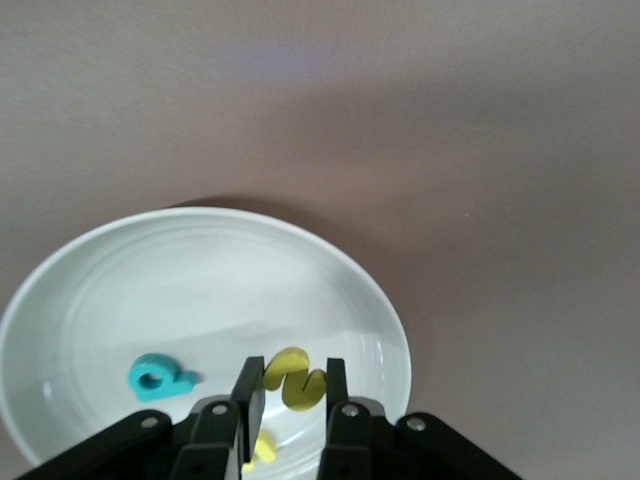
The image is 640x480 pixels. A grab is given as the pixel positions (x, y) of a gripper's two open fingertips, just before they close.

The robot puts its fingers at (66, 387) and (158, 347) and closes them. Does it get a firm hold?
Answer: No

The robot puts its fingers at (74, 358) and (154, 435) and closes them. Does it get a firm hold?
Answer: No

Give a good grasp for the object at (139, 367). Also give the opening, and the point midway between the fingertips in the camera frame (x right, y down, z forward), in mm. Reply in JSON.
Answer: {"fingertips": [[151, 339], [173, 406]], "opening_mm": 45, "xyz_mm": [-85, 71, 205]}

